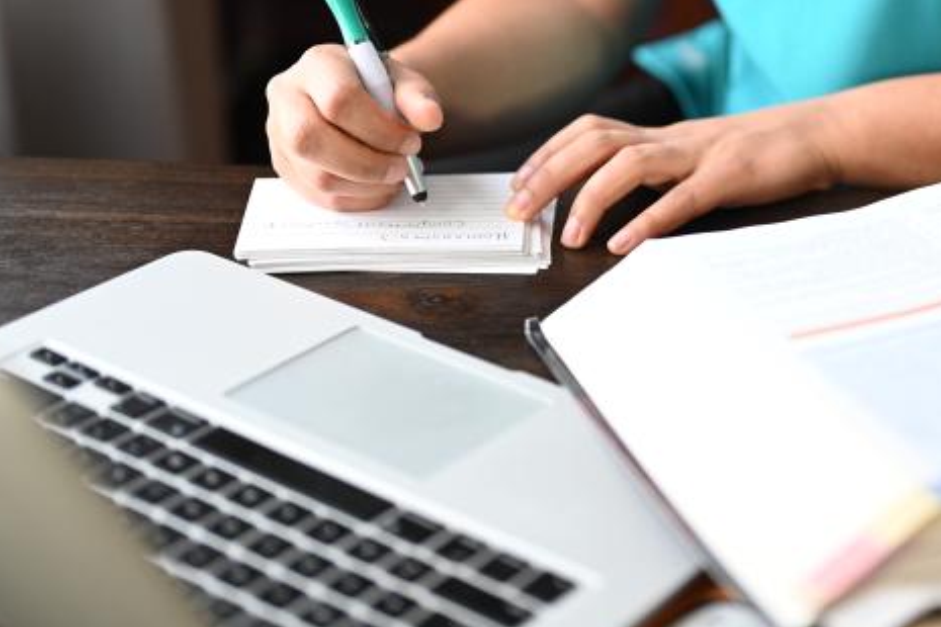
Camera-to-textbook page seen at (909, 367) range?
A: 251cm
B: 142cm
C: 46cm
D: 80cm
D
